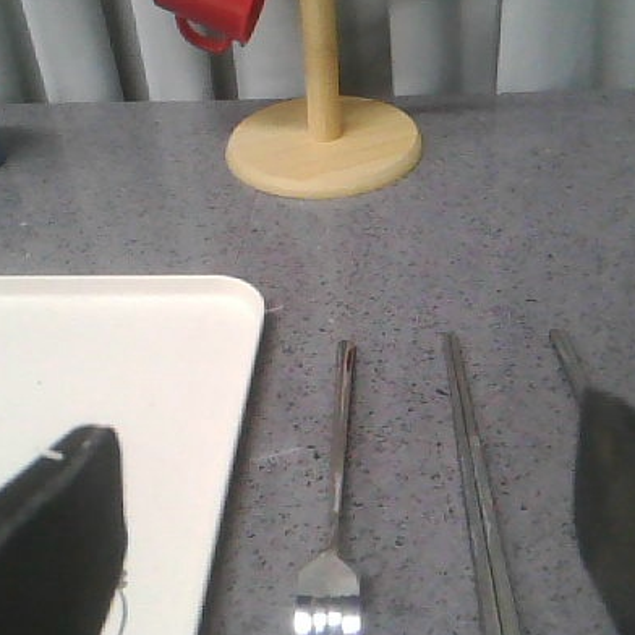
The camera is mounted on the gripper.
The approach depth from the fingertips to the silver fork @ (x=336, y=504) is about 7.3 in.
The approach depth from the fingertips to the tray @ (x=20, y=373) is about 10.7 in.
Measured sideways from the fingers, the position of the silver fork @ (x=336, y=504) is 0.2 in to the left.
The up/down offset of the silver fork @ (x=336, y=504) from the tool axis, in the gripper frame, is 5.8 in down.
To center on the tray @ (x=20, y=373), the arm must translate left.
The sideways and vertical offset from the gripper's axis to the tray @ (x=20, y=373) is 6.7 in to the left and 5.2 in down.
